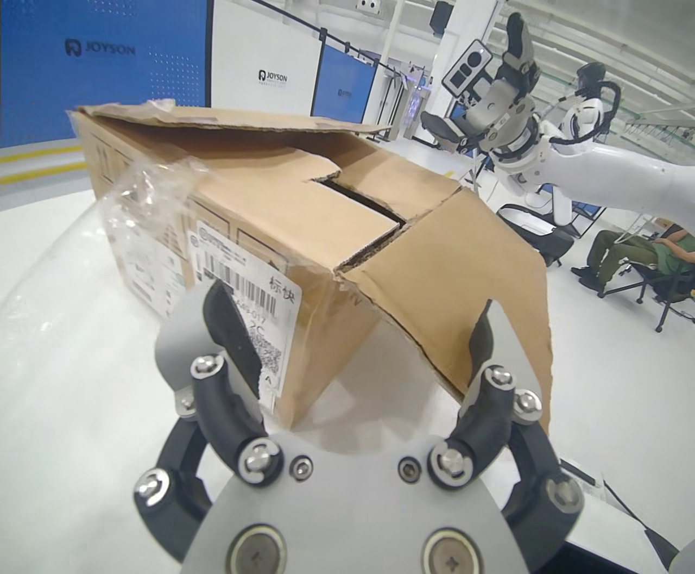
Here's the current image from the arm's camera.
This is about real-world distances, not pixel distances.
As the crow flies, the spot at pixel 160,66 to the spot at pixel 577,445 is 10.4 feet.
The photo places the spot at pixel 228,88 at a depth of 6.9 feet.
From where the picture was taken, the spot at pixel 264,14 is about 6.5 feet away.
